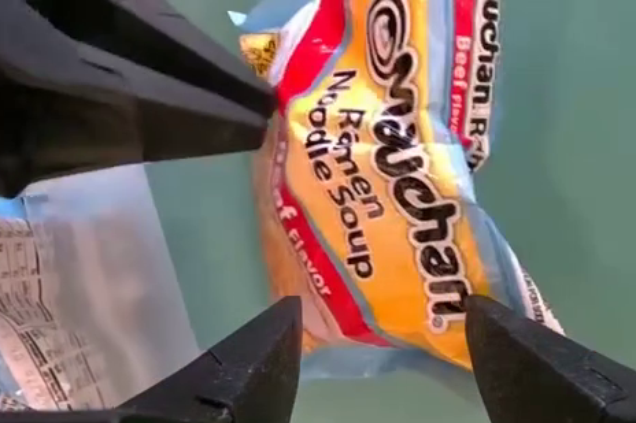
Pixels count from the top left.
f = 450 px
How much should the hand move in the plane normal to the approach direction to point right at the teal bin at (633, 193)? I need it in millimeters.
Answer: right by 75 mm / up by 23 mm
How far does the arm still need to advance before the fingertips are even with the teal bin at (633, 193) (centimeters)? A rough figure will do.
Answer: 4 cm
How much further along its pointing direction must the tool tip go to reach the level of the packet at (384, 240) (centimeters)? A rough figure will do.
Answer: 2 cm
